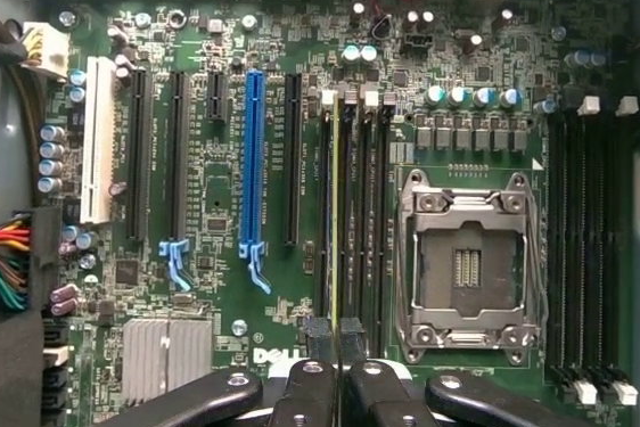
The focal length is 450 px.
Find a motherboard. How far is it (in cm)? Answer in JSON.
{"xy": [407, 167], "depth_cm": 24.4}
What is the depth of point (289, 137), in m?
0.24
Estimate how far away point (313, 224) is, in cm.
24.3
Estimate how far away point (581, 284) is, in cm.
23.8
